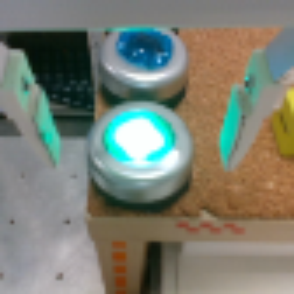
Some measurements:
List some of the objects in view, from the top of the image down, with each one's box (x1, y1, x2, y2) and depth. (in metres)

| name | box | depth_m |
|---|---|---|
| round silver push light | [98, 28, 189, 102] | 0.263 |
| black keyboard | [7, 32, 94, 112] | 1.998 |
| round silver push light | [88, 102, 192, 210] | 0.219 |

